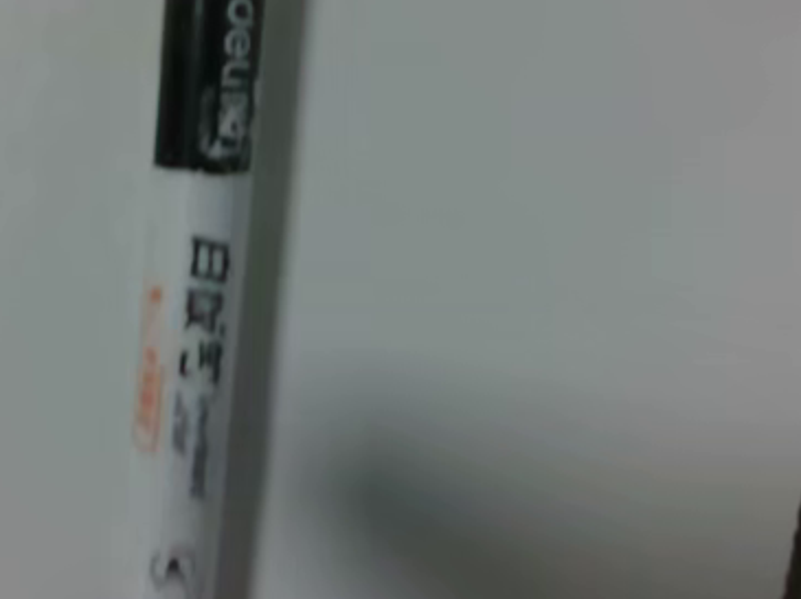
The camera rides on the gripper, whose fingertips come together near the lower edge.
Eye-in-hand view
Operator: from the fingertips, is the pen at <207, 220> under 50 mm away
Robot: no
